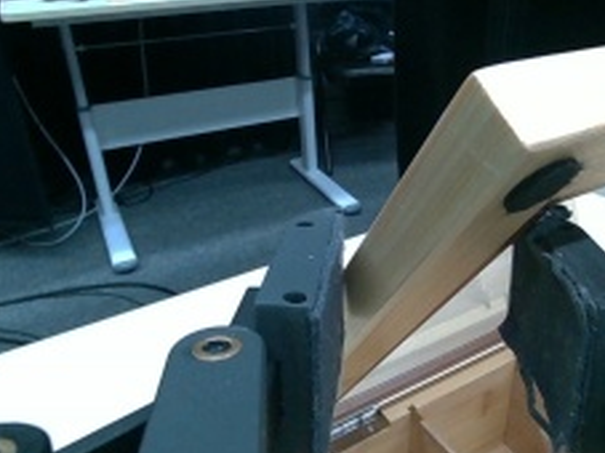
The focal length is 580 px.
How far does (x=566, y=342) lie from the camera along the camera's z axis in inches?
2.97

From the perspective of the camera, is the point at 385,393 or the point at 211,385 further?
the point at 385,393

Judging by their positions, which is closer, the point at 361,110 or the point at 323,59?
the point at 323,59

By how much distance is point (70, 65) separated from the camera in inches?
66.68

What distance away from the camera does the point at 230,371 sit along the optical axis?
2.64 inches

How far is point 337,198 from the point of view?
6.749 ft

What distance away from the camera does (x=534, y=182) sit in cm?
7.0

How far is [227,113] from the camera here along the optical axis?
205.6 cm

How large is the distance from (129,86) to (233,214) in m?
0.528

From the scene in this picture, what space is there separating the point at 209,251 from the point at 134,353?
4.591 ft

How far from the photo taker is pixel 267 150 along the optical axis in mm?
2530

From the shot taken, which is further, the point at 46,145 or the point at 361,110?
the point at 361,110

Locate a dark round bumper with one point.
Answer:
(542, 185)

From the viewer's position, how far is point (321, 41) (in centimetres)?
219.7

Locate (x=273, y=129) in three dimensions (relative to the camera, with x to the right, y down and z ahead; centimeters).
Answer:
(-11.6, -41.6, 250.7)

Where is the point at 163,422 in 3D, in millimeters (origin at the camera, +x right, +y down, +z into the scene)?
(-14, 20, 60)

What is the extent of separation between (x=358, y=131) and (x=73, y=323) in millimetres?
1537

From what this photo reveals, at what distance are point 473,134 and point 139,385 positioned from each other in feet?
1.279
